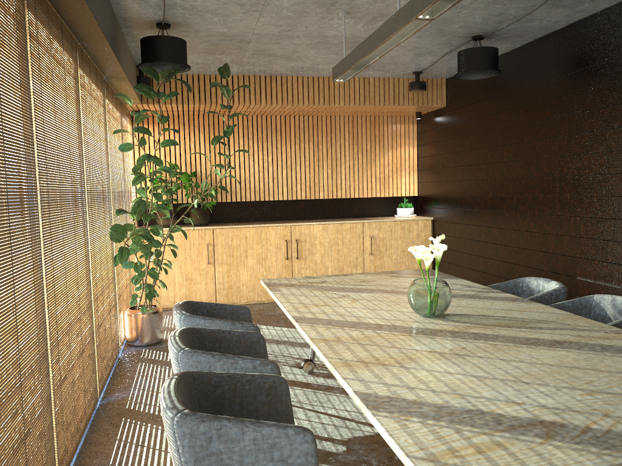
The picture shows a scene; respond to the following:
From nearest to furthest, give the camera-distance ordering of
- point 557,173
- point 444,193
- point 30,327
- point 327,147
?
point 30,327 → point 557,173 → point 444,193 → point 327,147

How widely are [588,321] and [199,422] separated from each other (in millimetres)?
2522

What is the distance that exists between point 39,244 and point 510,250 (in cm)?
573

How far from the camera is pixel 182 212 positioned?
9.07m

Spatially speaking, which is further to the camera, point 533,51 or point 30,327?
point 533,51

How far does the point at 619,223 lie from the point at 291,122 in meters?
5.48

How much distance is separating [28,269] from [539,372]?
2.61 metres

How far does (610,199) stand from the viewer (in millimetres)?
5303

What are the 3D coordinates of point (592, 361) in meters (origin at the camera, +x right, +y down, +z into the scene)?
(1.38, 0.63, 2.64)

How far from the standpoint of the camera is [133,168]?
5994 mm

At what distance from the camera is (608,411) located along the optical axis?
2055 millimetres

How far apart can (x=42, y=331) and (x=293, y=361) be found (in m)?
3.05

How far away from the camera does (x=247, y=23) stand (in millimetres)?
5451

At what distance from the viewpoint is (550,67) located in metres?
6.09

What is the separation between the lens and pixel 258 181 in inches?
359

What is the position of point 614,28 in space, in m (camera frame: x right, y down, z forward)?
(2.91, -1.96, 5.16)

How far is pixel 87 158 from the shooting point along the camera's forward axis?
4656mm

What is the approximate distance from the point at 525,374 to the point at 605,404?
40 centimetres

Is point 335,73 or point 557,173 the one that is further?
point 557,173

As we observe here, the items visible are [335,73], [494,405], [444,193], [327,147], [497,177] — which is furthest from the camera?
[327,147]

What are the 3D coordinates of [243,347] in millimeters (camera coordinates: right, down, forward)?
(-456, 779, 3663)

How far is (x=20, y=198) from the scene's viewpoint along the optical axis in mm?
2765

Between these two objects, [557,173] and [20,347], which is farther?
[557,173]
